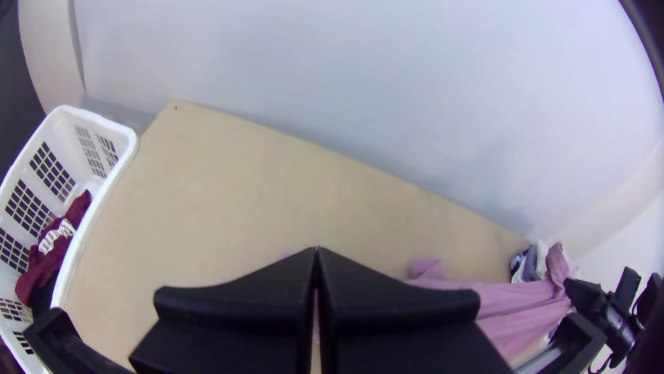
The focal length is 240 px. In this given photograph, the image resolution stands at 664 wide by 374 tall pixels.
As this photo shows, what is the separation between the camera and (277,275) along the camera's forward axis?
0.207 ft

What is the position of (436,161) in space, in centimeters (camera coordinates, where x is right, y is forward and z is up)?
(27.2, 48.2, 6.8)

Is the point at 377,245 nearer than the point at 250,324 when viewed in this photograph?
No

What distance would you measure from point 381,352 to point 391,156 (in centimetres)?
49.4

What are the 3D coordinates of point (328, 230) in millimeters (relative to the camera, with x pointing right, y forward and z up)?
(22, 384, -63)

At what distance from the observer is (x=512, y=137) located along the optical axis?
37.8cm

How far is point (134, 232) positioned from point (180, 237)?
7.8 centimetres

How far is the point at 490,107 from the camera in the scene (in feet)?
1.123

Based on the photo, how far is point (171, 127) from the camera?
0.386 meters

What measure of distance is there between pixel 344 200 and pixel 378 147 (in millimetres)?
146

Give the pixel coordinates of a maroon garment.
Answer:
(42, 266)

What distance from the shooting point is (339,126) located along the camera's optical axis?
1.489 feet

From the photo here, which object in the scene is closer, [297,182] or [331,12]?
[331,12]

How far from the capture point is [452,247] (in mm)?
453

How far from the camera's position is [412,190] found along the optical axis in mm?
498

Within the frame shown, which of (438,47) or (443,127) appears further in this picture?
(443,127)

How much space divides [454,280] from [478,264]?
11.2cm

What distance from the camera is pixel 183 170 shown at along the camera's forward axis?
1.158 feet
